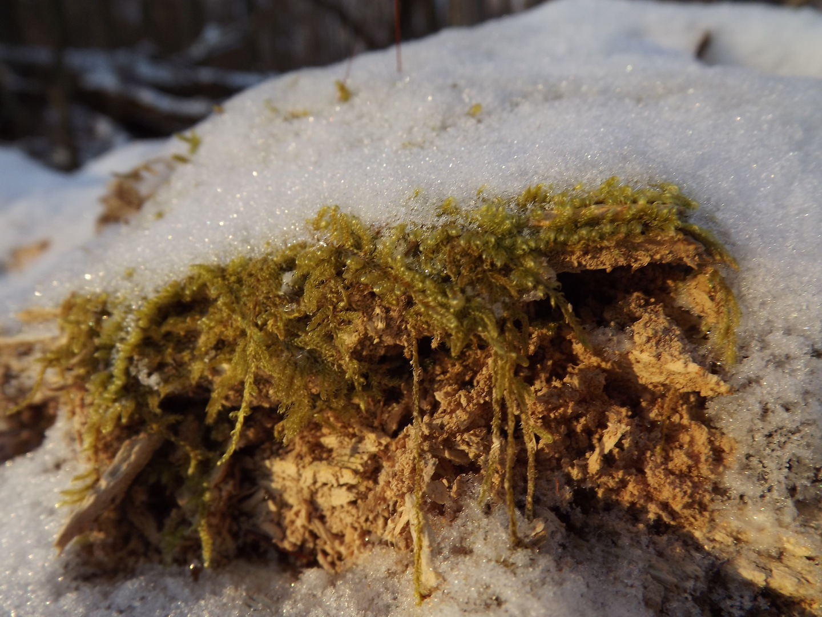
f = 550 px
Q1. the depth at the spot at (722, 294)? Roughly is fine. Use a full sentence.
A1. The depth at the spot at (722, 294) is 10 cm.

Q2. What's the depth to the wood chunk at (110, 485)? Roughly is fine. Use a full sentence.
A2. Measured from the camera, the wood chunk at (110, 485) is 12 cm away.

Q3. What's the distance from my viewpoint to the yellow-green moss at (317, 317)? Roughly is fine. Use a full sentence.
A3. The yellow-green moss at (317, 317) appears at a camera distance of 11 cm.

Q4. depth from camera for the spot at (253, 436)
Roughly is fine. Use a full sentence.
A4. The depth of the spot at (253, 436) is 12 cm.

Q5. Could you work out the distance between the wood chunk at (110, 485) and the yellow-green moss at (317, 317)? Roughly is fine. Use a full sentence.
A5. The direct distance between the wood chunk at (110, 485) and the yellow-green moss at (317, 317) works out to 6 cm.

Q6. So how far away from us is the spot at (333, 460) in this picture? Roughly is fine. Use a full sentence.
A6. From the viewpoint of this photo, the spot at (333, 460) is 12 cm away.

